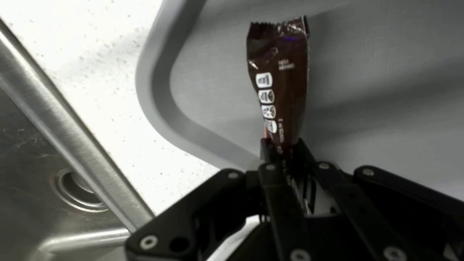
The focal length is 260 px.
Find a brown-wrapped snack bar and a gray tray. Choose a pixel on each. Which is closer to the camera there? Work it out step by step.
Brown-wrapped snack bar: pixel (277, 48), depth ≈ 12.1 cm
Gray tray: pixel (384, 121), depth ≈ 20.1 cm
Compare the depths: 12.1 < 20.1
Answer: brown-wrapped snack bar
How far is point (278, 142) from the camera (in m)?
0.147
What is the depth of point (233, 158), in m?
0.222
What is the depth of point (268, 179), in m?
0.115
